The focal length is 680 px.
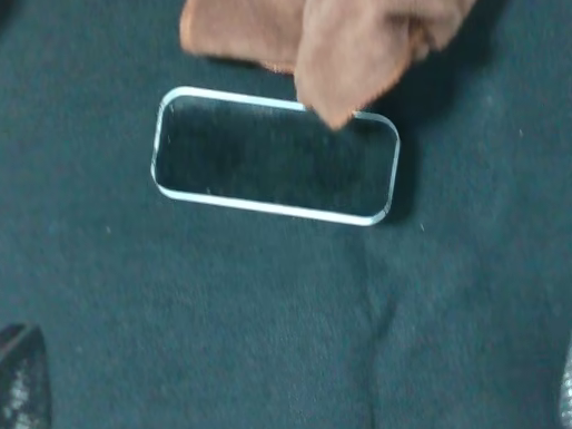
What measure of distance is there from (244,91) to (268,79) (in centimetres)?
1.5

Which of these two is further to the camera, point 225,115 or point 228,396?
point 228,396

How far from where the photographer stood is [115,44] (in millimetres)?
382

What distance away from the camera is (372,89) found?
31.3 cm

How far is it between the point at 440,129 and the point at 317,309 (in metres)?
0.123

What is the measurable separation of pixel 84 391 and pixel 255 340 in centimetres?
10.0

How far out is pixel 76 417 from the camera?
1.271 feet

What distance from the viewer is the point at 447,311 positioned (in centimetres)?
38.6

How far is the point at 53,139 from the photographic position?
383mm

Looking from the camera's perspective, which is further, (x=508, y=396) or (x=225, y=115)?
(x=508, y=396)

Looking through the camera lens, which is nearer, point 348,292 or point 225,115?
point 225,115

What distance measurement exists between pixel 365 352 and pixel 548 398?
106 mm

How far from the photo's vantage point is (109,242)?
38.4 cm

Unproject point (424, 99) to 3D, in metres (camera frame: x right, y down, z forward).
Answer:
(0.078, -0.065, 0.382)

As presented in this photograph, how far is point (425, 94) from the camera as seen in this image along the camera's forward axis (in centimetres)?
38.2

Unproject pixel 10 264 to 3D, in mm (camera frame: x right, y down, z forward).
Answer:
(-155, 28, 384)

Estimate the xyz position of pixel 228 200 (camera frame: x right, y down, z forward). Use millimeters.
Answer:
(-30, -8, 357)

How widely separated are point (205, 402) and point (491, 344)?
0.165 meters

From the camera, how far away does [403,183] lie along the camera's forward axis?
383 millimetres

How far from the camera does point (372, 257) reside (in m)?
0.385

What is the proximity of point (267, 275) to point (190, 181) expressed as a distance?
0.072 meters
